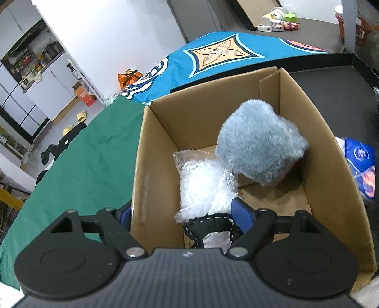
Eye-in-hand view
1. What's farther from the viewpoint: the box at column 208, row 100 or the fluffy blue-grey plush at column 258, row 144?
box
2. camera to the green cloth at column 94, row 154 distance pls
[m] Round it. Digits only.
0.36
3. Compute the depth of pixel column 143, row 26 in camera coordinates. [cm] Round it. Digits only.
109
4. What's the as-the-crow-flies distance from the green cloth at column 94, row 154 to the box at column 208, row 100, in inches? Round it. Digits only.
12
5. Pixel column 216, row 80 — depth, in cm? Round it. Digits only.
16
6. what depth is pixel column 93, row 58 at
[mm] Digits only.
1018
